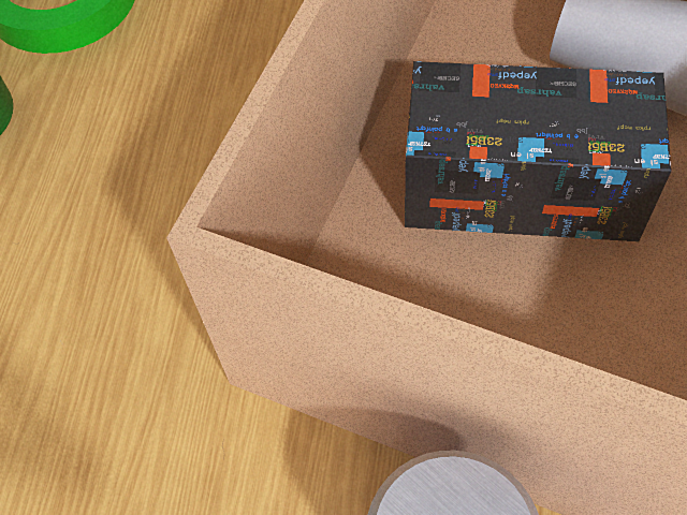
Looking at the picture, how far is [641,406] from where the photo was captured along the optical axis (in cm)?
34.7

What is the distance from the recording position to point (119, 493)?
0.51 meters

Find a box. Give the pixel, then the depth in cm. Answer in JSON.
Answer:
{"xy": [535, 150], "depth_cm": 51.0}

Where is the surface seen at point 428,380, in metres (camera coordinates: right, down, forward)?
(0.037, 0.053, 0.409)

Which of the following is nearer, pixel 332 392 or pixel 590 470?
pixel 590 470

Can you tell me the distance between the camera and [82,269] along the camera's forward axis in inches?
22.91

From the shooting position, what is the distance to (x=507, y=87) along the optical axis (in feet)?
1.75

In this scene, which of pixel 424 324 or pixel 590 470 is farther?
pixel 590 470

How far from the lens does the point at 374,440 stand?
1.706 feet

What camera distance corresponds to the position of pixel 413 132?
520mm

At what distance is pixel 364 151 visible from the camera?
61.0 centimetres

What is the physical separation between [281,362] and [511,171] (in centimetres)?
16.5

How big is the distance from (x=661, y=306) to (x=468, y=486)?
0.21 m

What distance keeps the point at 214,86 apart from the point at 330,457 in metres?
0.27

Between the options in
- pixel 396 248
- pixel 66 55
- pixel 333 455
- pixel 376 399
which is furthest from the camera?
pixel 66 55

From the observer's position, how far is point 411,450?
507 mm

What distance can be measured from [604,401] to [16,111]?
46.1cm

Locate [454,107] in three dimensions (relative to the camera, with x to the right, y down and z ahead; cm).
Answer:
(6.2, -8.4, 52.7)
